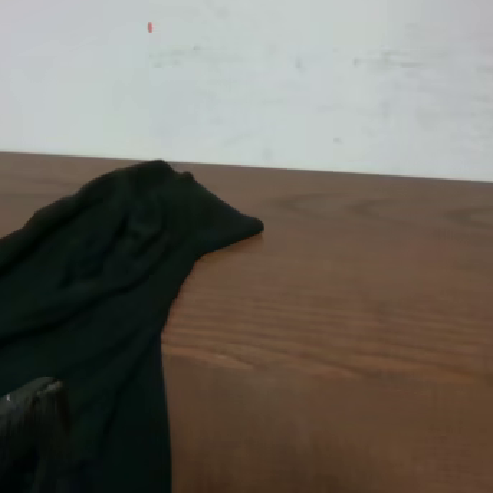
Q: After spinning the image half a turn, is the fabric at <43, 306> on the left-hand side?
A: no
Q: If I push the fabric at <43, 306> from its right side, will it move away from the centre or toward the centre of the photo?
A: away from the centre
